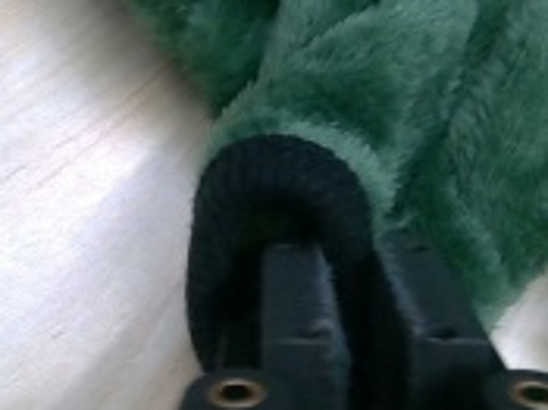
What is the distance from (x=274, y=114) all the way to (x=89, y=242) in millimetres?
40

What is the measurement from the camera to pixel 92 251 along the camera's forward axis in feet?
0.369

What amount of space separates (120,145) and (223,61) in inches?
1.06

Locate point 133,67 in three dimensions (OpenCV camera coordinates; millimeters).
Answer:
(-26, -26, 129)

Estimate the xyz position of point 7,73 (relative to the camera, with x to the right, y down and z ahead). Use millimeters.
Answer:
(-47, -23, 123)

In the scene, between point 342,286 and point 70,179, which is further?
point 70,179

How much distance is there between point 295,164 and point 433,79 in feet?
0.085

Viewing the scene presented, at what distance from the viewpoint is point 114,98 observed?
0.413 feet

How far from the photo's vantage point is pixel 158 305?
11.1cm

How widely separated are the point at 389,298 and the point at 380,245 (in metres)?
0.013

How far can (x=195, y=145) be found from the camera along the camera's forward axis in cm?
12.6

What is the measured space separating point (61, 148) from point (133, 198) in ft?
0.050

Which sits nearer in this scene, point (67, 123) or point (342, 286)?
point (342, 286)

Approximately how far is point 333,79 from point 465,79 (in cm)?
2.2

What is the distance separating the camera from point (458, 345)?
0.071 metres

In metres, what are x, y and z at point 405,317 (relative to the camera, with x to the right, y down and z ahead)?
(0.015, 0.013, 0.076)

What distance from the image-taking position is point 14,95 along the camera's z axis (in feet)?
0.398

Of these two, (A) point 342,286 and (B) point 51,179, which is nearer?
(A) point 342,286

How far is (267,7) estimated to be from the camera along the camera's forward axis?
112mm

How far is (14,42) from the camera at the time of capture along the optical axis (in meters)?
0.126

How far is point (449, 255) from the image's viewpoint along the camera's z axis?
10.1 cm
